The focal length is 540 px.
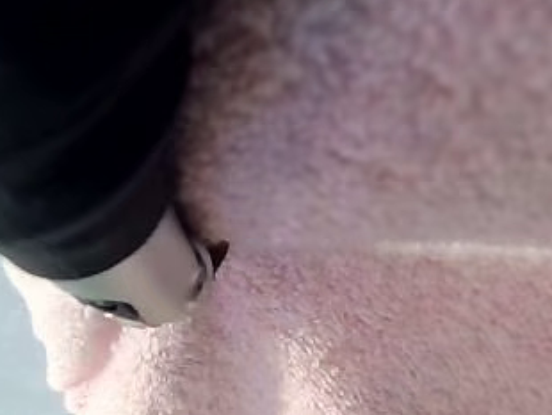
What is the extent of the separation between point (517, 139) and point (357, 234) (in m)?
0.035

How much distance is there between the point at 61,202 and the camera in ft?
0.259

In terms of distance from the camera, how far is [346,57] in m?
0.097

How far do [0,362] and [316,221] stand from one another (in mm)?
236

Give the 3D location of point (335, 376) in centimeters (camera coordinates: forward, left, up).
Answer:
(12.3, -1.3, -3.9)

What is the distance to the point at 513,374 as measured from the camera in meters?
0.140

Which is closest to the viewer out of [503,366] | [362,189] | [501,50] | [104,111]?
[104,111]

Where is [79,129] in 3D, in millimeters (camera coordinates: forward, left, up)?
(69, 26, 10)

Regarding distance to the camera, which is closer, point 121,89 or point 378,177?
point 121,89

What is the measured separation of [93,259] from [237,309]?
0.033 m

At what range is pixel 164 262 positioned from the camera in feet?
0.361

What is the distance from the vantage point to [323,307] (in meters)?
0.118

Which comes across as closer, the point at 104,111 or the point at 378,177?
the point at 104,111

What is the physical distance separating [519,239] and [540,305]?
2.1cm

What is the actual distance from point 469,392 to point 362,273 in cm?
4.8

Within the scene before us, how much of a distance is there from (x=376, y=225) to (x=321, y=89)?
0.034m

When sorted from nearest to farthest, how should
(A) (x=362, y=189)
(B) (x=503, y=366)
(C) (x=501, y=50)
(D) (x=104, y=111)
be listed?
(D) (x=104, y=111)
(C) (x=501, y=50)
(A) (x=362, y=189)
(B) (x=503, y=366)

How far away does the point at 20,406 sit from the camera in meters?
0.277

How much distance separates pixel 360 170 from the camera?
111 mm

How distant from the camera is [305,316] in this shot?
11.7 cm

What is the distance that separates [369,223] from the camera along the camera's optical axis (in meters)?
0.119

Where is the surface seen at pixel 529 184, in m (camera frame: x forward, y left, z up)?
(0.111, -0.049, 0.004)

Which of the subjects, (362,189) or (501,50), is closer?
(501,50)
